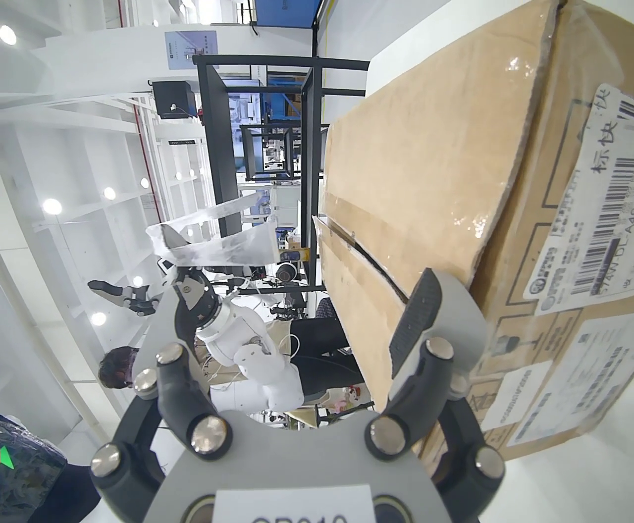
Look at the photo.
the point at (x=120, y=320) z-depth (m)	4.09
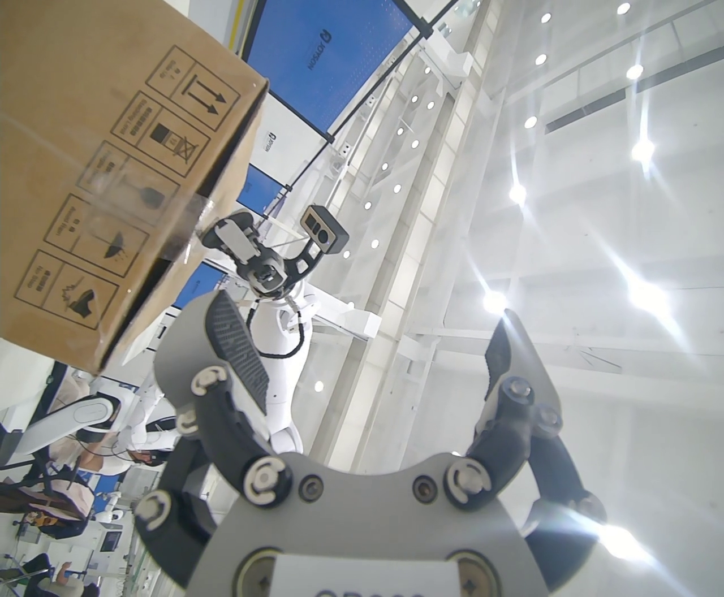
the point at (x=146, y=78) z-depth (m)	0.15
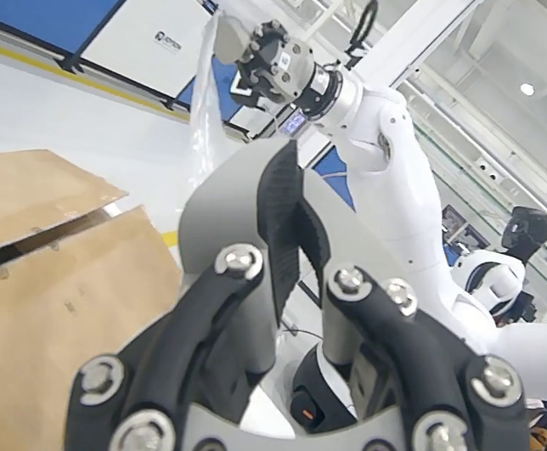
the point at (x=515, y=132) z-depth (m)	6.84
